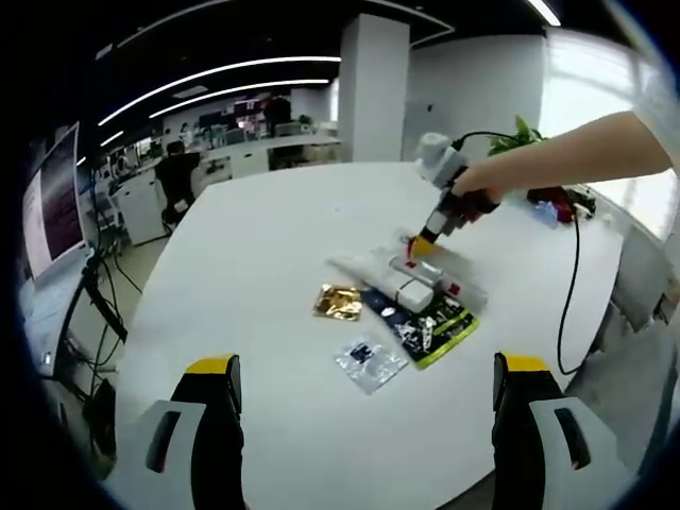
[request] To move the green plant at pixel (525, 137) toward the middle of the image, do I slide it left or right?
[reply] left
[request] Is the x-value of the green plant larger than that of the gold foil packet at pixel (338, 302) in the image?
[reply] yes
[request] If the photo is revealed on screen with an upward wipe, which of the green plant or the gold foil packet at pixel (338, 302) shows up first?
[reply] the gold foil packet
